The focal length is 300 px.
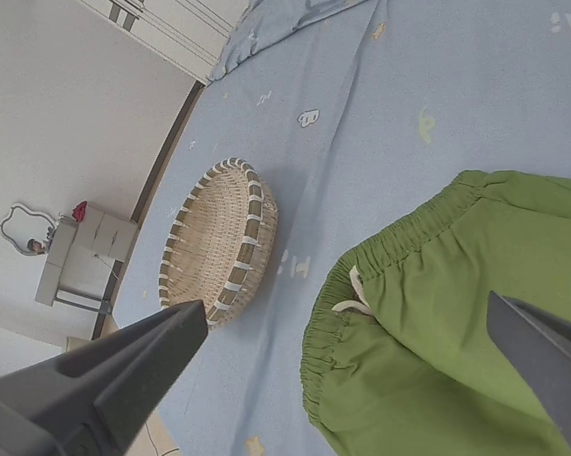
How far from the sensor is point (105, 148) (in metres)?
2.958

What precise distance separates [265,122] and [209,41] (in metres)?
1.462

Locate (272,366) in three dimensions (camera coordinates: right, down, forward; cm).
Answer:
(-1.9, 17.1, 37.3)

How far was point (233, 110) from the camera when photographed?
0.793 meters

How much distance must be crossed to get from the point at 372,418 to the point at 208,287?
15.44 inches

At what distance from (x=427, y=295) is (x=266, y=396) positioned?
26.2 cm

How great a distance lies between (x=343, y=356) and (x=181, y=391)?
1.378 feet

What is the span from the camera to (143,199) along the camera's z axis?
331.3 centimetres

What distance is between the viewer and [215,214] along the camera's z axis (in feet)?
1.919

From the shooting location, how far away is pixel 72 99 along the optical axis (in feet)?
8.679

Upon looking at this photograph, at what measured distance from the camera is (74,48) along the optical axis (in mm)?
2511

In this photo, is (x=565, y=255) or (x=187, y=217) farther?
(x=187, y=217)

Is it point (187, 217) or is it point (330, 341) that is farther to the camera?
point (187, 217)

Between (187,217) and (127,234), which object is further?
(127,234)

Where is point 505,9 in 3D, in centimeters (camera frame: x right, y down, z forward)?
(25.9, -25.1, 23.5)

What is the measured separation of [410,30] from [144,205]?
344.6cm

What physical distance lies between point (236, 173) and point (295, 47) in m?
0.364

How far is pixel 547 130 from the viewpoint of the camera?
0.624 ft

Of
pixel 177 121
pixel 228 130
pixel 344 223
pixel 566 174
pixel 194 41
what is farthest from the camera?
pixel 177 121

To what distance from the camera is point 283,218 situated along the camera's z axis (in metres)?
0.441

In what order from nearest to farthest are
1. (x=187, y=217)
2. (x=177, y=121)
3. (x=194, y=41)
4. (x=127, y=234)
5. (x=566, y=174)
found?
(x=566, y=174) < (x=187, y=217) < (x=194, y=41) < (x=127, y=234) < (x=177, y=121)

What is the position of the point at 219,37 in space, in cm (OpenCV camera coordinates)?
(-43.6, -110.5, 157.2)

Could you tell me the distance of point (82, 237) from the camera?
2643 millimetres
